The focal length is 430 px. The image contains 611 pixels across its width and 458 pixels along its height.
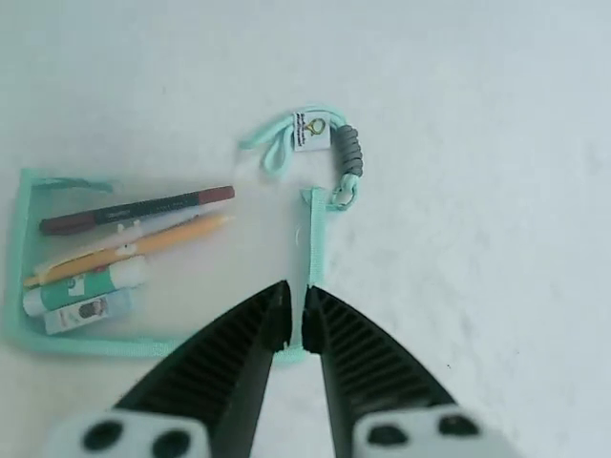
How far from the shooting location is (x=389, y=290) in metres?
0.32

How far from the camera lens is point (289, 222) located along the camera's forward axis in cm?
32.1

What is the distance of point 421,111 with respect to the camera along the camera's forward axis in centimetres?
33.9

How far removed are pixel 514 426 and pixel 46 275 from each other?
343mm

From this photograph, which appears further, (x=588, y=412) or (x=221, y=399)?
(x=588, y=412)

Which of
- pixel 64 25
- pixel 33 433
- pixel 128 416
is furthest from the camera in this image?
pixel 64 25

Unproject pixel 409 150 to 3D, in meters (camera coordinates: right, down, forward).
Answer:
(0.072, -0.061, 0.334)

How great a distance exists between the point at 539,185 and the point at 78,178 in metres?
0.35

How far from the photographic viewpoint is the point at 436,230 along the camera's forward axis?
0.32 meters

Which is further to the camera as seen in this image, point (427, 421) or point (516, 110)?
point (516, 110)

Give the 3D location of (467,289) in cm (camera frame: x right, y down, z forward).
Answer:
(11.1, 4.4, 31.6)

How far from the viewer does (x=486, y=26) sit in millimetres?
352

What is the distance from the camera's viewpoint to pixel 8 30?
1.126 feet

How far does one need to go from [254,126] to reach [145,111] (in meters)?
0.09

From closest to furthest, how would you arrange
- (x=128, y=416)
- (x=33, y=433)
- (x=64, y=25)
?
(x=128, y=416) < (x=33, y=433) < (x=64, y=25)

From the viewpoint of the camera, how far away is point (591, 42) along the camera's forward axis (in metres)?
0.35

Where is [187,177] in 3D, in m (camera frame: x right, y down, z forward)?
(-0.097, -0.039, 0.325)

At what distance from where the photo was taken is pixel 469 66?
346 mm

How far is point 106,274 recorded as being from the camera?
0.31 metres

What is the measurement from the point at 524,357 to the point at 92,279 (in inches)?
12.25

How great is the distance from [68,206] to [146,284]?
8.4 cm

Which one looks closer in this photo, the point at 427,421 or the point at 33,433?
the point at 427,421

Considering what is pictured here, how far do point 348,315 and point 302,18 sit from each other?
0.30 metres
